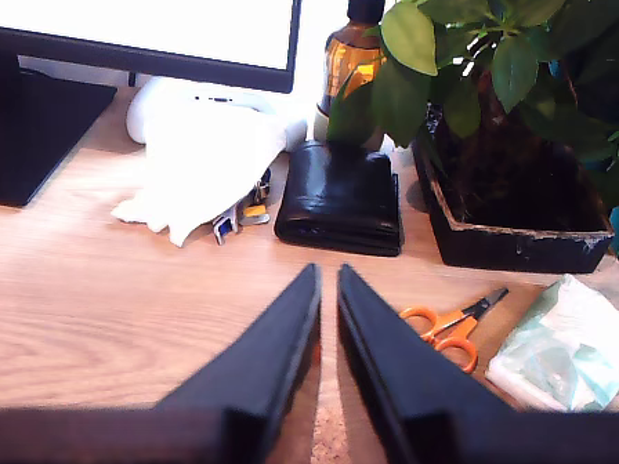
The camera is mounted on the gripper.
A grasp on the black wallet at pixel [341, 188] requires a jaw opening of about 8.9 centimeters.
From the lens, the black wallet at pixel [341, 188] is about 49.6 centimeters away.
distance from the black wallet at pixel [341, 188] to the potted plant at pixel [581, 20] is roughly 21.8 centimeters
